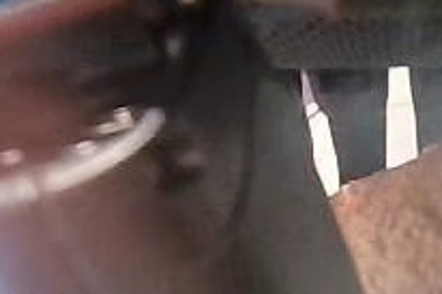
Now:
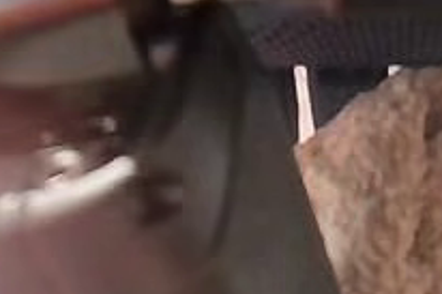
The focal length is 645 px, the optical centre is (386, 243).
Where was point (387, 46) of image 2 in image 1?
on the gripper
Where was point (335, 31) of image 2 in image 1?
on the gripper
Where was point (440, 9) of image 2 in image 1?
on the gripper
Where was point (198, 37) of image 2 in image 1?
on the gripper
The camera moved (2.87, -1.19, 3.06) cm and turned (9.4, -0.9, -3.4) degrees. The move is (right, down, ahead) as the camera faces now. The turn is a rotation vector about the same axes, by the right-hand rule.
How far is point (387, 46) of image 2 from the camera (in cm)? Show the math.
In image 1: it moves with the camera, so can't triangulate
Depth: about 8.1 cm
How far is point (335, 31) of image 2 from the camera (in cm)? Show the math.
In image 1: it moves with the camera, so can't triangulate
Depth: about 7.6 cm
